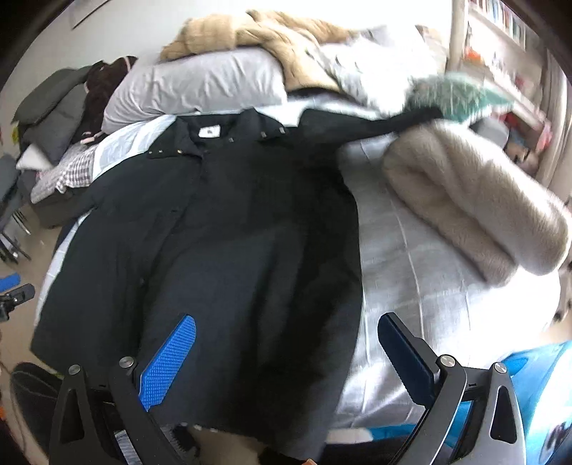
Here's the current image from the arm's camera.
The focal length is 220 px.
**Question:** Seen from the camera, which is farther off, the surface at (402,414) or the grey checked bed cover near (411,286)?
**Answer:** the grey checked bed cover near (411,286)

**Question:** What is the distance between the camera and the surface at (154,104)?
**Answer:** 0.567 metres

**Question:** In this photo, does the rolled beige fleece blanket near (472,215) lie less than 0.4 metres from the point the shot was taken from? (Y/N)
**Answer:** Y

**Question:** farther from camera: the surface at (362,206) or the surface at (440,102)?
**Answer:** the surface at (440,102)

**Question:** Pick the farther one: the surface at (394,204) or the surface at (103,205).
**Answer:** the surface at (103,205)

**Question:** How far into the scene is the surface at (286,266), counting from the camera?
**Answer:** 0.288 metres

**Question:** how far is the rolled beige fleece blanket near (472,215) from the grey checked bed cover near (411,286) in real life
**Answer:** 0.120 metres

